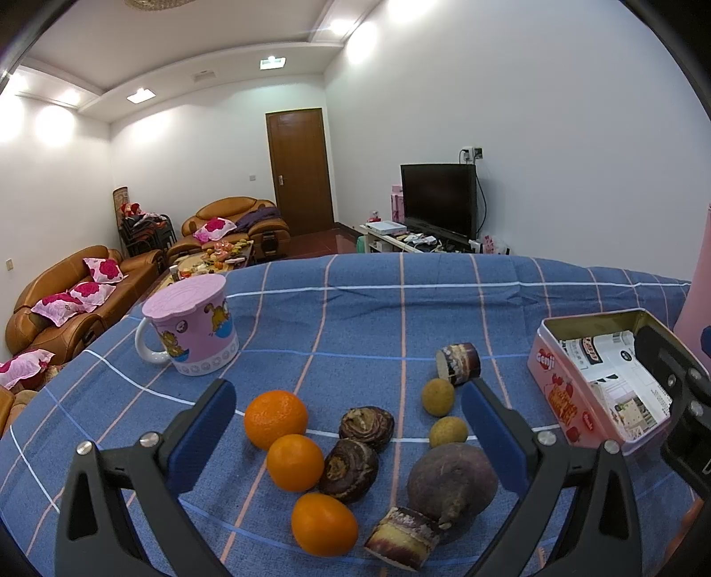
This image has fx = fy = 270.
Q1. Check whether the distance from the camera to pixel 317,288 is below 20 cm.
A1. no

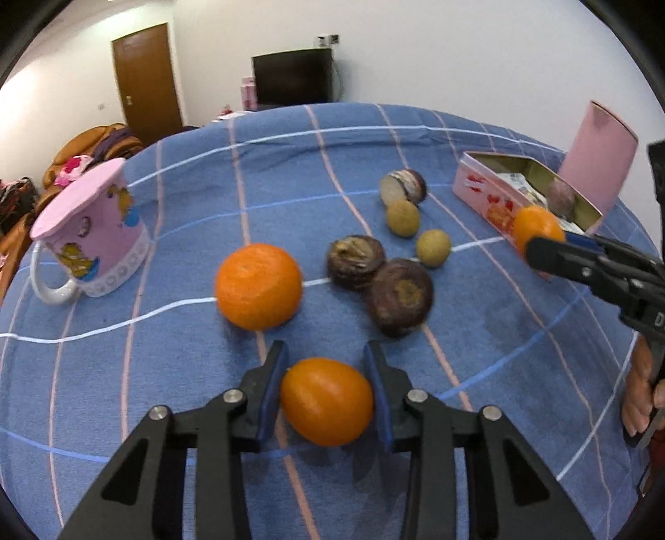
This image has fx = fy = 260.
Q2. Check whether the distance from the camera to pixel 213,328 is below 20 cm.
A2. yes

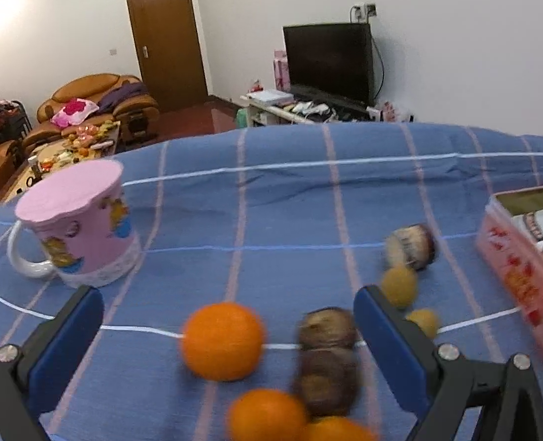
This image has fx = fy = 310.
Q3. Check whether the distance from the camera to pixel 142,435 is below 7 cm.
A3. no

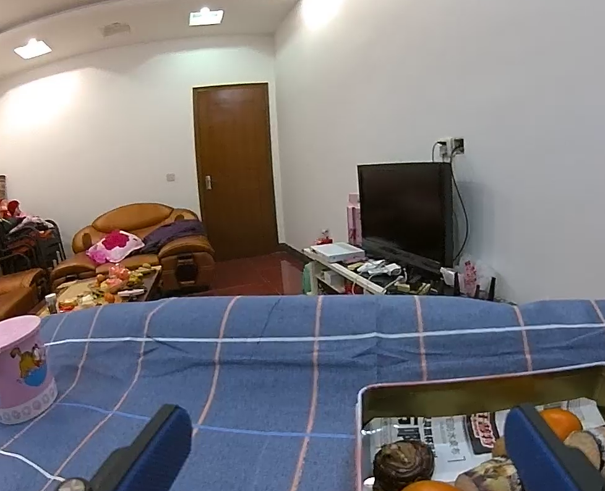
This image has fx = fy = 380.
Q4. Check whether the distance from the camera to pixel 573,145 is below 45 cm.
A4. no

